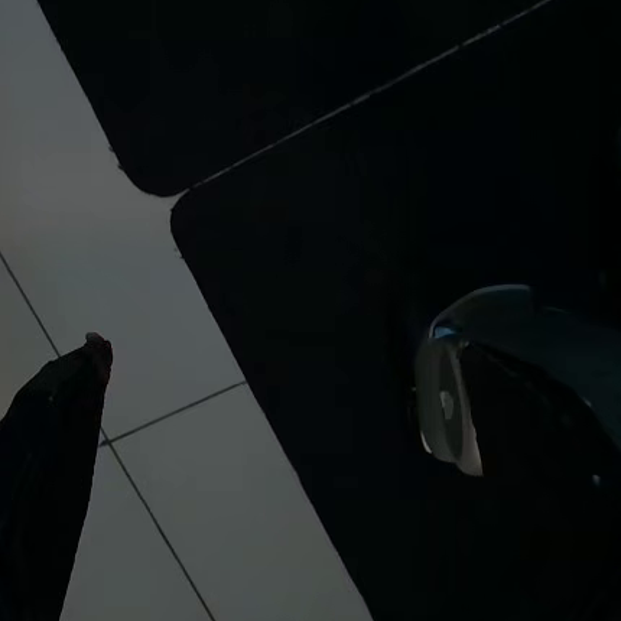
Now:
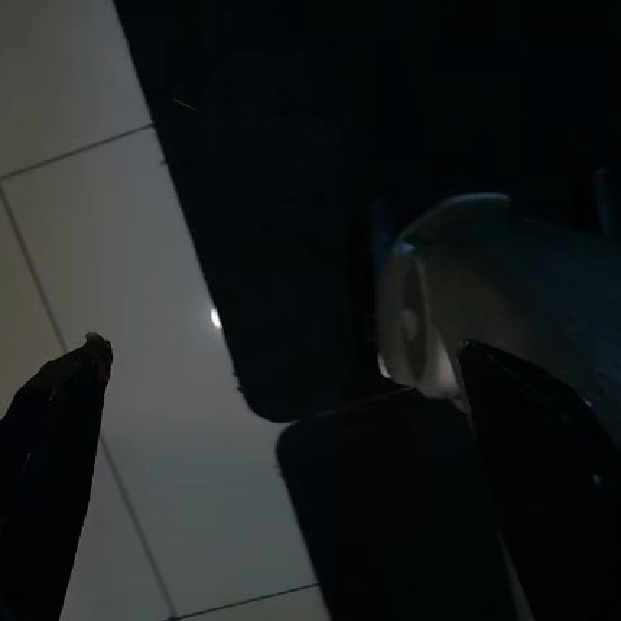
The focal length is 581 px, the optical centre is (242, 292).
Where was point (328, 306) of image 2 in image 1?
[188, 53]
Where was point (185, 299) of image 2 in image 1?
[47, 75]
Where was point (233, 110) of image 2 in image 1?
out of view
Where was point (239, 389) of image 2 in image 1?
[118, 164]
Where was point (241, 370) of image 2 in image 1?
[118, 144]
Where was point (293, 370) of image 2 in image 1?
[169, 133]
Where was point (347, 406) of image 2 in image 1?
[231, 163]
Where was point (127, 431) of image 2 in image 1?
[20, 231]
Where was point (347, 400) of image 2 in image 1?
[229, 156]
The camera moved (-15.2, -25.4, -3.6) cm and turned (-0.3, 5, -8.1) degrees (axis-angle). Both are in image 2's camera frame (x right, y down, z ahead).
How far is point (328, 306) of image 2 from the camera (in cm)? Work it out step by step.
In image 1: (188, 53)
Lens distortion: small
Corrected for the turn = (188, 53) rotated by (0.3, -5, 8.1) degrees = (171, 38)
Disparity in y = 38 - 306 = -268 px
Pixels from centre = 38 - 292 = -254 px
Depth = (focal length * move down - pixels from centre * move ahead) / disparity = (581 * (-25.4) - (-254) * (-3.6)) / (-268) = (-14757.4 - 914.4) / (-268) = -15671.8 / (-268) = 58.5 cm
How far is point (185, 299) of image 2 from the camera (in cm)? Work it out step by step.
In image 1: (47, 75)
Lens distortion: small
Corrected for the turn = (47, 75) rotated by (0.3, -5, 8.1) degrees = (23, 35)
Disparity in y = 35 - 299 = -264 px
Pixels from centre = 35 - 292 = -257 px
Depth = (focal length * move down - pixels from centre * move ahead) / disparity = (581 * (-25.4) - (-257) * (-3.6)) / (-264) = (-14757.4 - 925.2) / (-264) = -15682.6 / (-264) = 59.4 cm
